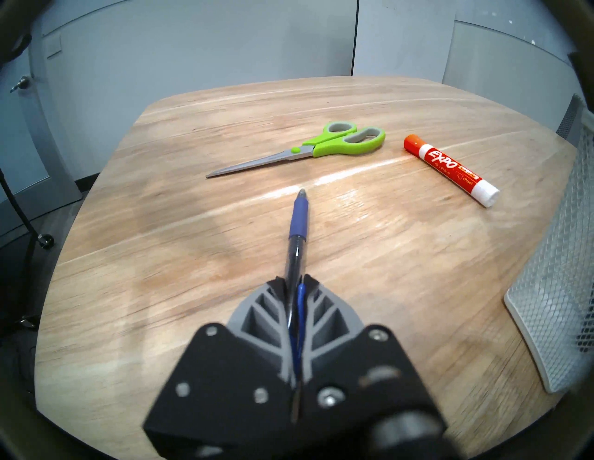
If I drew a straight line from the surface at (332,12) to the pen at (297,225), how long would it be? Answer: 2175 mm
Compare the depth of the surface at (188,73) and the surface at (121,231); which is closer to the camera? Answer: The surface at (121,231)
What's the camera depth reading for the pen at (297,225)? Answer: 144 mm
depth check: the surface at (486,122) vs the surface at (228,33), which is farther Answer: The surface at (228,33)
